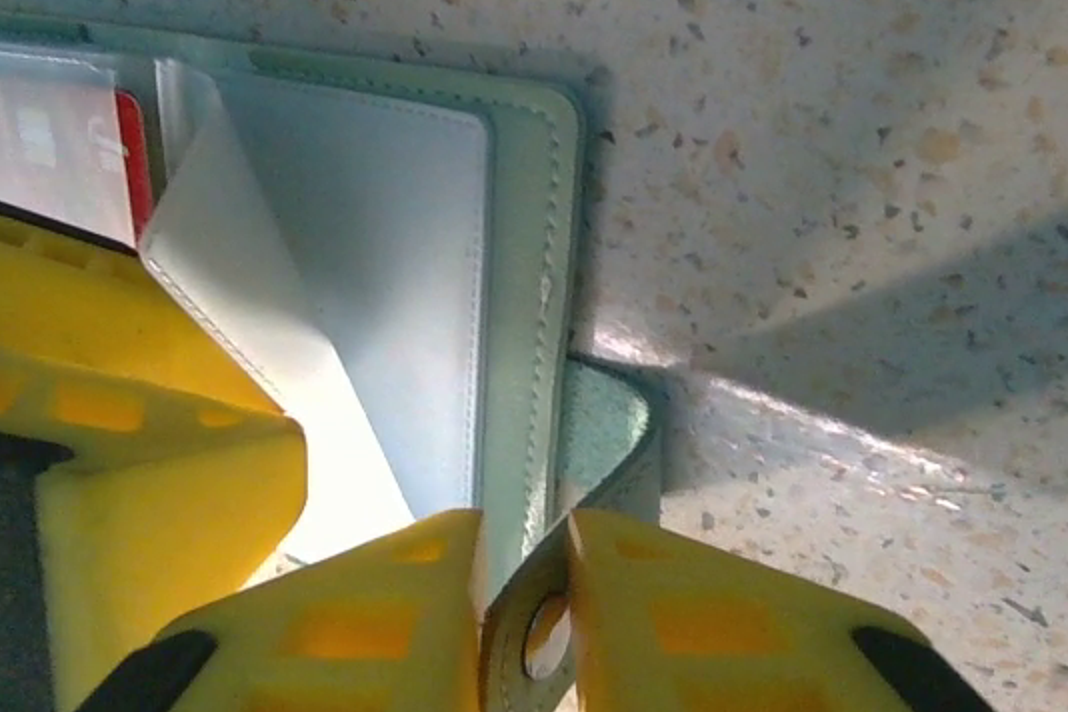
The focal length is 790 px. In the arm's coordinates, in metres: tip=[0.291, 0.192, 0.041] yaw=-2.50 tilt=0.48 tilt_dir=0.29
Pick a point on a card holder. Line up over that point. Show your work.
Card holder: at (403, 253)
Going straight down, the gripper lands at: (526, 548)
Gap right in the picture: about -0.032 m
Gap up in the picture: about 0.027 m
Picture right, in the arm's axes = (cos(yaw), sin(yaw)) = (cos(-2.50), sin(-2.50)) = (-0.801, -0.598)
Picture up, in the arm's axes = (-sin(yaw), cos(yaw)) = (0.598, -0.801)
Move = gap right * picture right + gap up * picture up = -0.032 * (-0.801, -0.598) + 0.027 * (0.598, -0.801) = (0.042, -0.002) m
Goal = tip + move = (0.291, 0.192) + (0.042, -0.002) = (0.333, 0.190) m
Length of the move = sqrt(0.042^2 + (-0.002)^2) = 0.042 m
Lined up already (within 0.02 m)? 0.042 >= 0.02, so no
